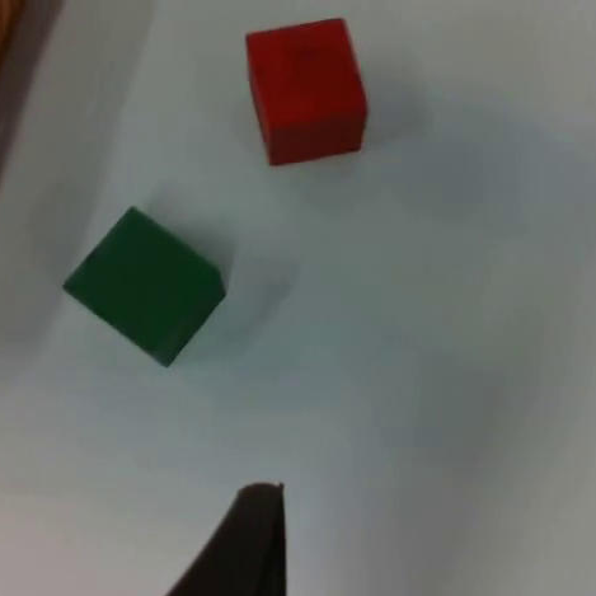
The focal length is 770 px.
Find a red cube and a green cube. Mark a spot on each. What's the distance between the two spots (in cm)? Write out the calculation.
Red cube: pixel (306, 88), depth: about 36.6 cm
Green cube: pixel (145, 285), depth: about 34.5 cm
Offset across the image: about 11.8 cm
Depth offset = 36.6 - 34.5 = 2.1 cm
Total distance = sqrt(offset across the image^2 + depth offset^2) = sqrt(11.8^2 + 2.1^2) = 12.0 cm
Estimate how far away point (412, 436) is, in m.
0.383
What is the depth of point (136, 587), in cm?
36.2
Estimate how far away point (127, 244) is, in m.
0.347
